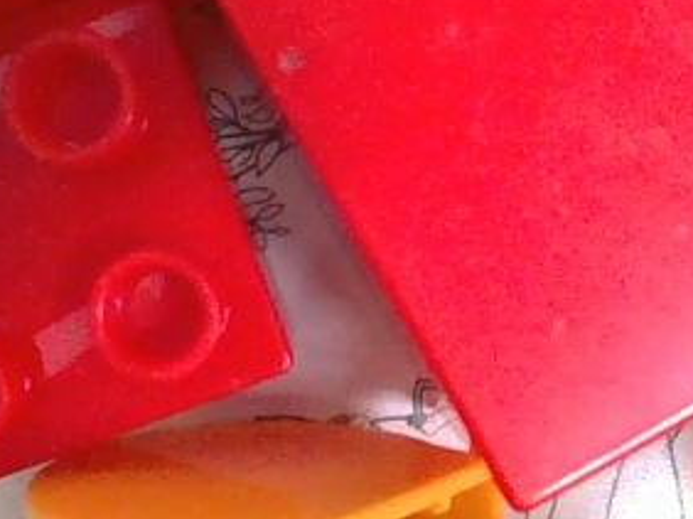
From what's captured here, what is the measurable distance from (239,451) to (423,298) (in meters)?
0.029

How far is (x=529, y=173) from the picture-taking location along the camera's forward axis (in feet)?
0.192

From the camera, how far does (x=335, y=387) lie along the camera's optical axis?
0.296 ft

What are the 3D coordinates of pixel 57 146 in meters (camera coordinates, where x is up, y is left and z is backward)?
(0.008, 0.020, -0.064)

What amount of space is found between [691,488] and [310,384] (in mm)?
38

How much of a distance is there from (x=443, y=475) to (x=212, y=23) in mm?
45

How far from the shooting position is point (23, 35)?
2.64 inches

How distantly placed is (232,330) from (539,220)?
23 mm

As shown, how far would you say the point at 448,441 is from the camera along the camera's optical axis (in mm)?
91

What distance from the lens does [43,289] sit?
6.7 cm

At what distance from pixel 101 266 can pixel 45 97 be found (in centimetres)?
1.2

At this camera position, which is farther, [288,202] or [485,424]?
[288,202]

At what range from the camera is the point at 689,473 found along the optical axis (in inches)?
3.66

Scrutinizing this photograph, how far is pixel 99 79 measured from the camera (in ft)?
0.216

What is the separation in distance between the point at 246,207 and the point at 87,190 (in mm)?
24

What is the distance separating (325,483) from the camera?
0.073 m

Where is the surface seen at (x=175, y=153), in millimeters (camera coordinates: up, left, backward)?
(7, 12, -68)

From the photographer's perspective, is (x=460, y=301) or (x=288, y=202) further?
(x=288, y=202)

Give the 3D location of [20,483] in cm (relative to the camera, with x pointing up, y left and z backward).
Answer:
(-2.2, 3.1, -8.9)

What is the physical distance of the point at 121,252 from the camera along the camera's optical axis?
0.068 meters

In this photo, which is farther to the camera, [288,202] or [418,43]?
[288,202]
